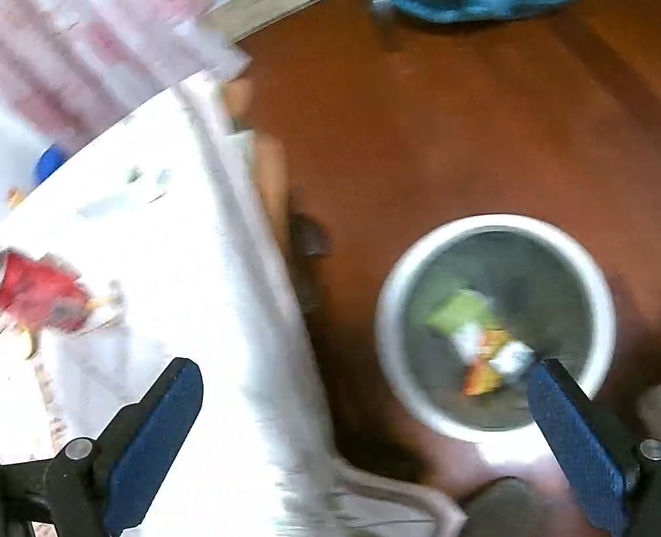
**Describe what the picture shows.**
A gripper with blue-padded fingers is above a table with a white cover and a crumpled red item on it, beside a round bin holding some colorful wrappers on a reddish-brown floor.

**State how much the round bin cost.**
Can't tell from the photo

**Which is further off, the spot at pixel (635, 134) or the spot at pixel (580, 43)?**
The spot at pixel (580, 43).

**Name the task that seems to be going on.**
Probably putting trash in a bin

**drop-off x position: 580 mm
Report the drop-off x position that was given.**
The drop-off x position is 580 mm.

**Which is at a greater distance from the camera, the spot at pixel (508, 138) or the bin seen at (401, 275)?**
The spot at pixel (508, 138).

